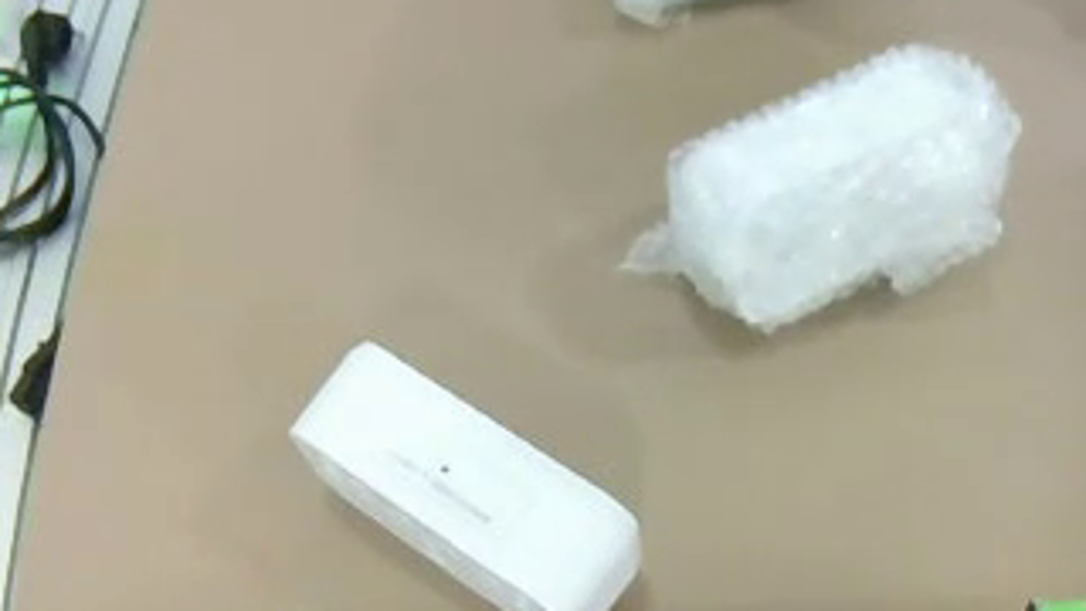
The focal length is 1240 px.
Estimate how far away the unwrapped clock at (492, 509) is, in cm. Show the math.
Actual span ≈ 13.8 cm
Edges: (319, 387), (619, 598)
Apparent span = √((619 - 319)² + (598 - 387)²) = 367 px
Depth = focal length × actual span / apparent span = 1240 × 13.8 / 367 = 46.6 cm
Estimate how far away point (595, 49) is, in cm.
64.9
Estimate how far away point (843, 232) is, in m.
0.513
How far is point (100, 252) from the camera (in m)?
0.576
